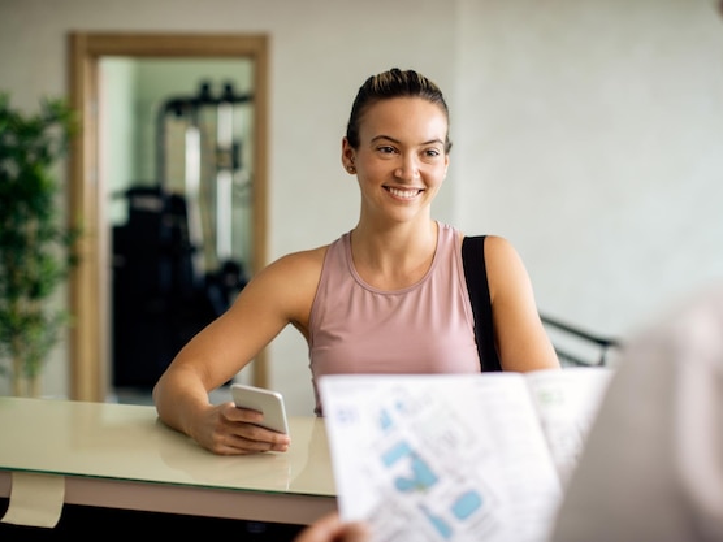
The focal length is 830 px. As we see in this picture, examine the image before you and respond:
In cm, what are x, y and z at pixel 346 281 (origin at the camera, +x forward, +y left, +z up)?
(167, 3, -2)

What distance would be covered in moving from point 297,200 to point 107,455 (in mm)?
3368

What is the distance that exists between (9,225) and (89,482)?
11.6 feet

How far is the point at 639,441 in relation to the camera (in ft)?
1.40

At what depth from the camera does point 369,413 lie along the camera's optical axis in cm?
72

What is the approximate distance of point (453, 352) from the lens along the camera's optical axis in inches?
61.8

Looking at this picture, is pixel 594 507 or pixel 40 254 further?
pixel 40 254

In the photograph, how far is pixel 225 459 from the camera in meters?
1.31

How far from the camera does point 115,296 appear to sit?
5.52 m

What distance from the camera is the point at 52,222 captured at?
4676 millimetres

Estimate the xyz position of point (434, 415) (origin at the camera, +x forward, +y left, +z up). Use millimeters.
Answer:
(742, -66, -129)

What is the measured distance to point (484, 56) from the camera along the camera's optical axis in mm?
4719

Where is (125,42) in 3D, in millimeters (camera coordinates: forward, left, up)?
(4655, 1320, 1280)

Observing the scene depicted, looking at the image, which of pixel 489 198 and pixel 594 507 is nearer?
pixel 594 507

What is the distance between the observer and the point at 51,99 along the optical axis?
15.4 feet

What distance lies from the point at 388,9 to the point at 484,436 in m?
4.09

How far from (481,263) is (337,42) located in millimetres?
3216

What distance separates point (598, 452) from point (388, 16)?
4.34m

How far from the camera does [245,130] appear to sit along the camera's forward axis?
8.35 meters

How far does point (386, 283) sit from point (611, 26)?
3.62 metres
